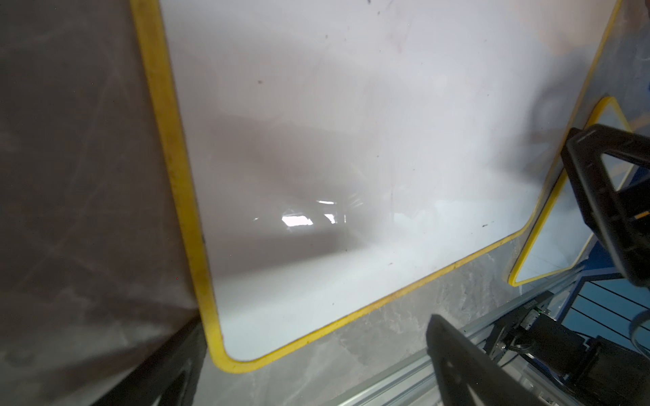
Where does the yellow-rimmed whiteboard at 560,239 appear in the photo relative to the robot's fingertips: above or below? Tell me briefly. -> In the photo, the yellow-rimmed whiteboard at 560,239 is above the robot's fingertips.
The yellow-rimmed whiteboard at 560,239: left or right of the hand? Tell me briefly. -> Pretty sure it's right.
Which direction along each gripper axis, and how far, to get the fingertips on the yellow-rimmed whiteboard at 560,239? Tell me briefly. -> It's 32.0 centimetres right, 9.0 centimetres down and 18.2 centimetres forward.
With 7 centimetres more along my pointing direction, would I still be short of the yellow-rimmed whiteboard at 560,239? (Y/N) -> Y
